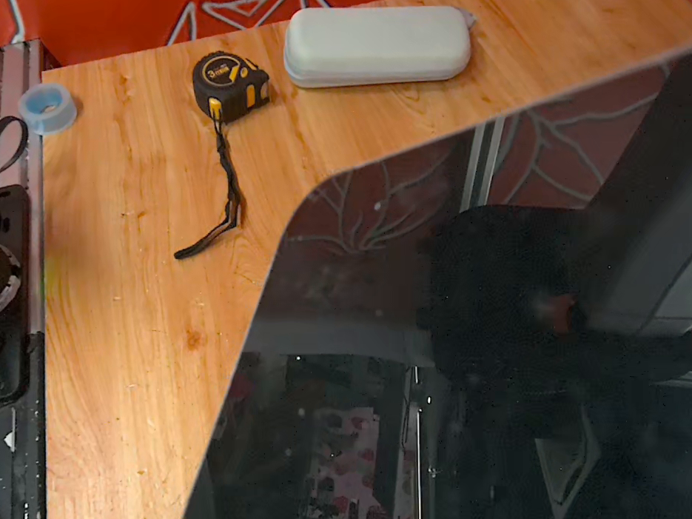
1. Can u tell how long the white pouch @ x=379, y=46 is
Reply in plain English.
It measures roughly 7.1 inches.
2. What is the distance between the camera and the tape measure @ x=229, y=83? Reply in plain English.
Approximately 18.7 inches.
3. Depth estimate for the white pouch @ x=379, y=46, please. Reply in plain English.
Looks like 18.9 inches.
